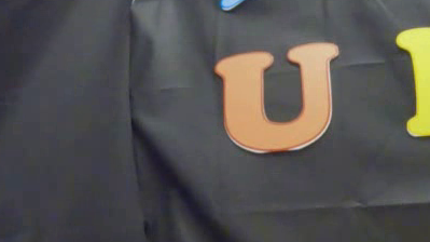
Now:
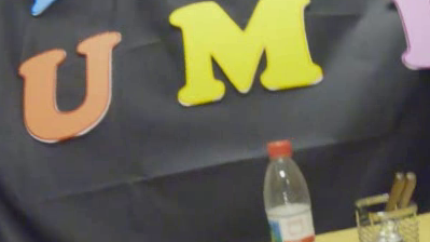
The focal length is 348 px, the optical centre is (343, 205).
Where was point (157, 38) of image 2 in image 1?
[382, 58]
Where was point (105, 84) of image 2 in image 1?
[324, 100]
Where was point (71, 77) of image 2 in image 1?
[282, 85]
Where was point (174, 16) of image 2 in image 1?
[400, 38]
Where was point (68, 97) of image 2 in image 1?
[279, 107]
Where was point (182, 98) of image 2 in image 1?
[411, 128]
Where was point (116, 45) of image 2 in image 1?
[334, 59]
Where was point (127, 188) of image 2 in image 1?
[346, 213]
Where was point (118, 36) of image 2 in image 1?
[335, 49]
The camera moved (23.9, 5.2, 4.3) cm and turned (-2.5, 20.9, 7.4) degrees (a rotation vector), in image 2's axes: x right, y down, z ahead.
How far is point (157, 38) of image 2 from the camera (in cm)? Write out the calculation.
Same point in image 1: (382, 58)
Lens distortion: too large to triangulate
Depth ≈ 68.4 cm
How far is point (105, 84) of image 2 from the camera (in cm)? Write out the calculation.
Same point in image 1: (324, 100)
Lens distortion: too large to triangulate
Depth ≈ 66.4 cm
